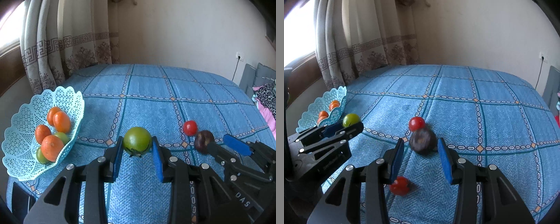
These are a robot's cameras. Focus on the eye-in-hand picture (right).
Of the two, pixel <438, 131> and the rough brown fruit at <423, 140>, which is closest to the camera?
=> the rough brown fruit at <423, 140>
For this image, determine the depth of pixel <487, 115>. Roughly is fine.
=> 19 cm
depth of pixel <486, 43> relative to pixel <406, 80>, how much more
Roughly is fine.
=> 38 cm
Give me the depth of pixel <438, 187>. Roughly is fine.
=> 11 cm
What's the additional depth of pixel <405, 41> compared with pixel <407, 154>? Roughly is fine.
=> 72 cm
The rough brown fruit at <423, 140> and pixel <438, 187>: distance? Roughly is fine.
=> 7 cm
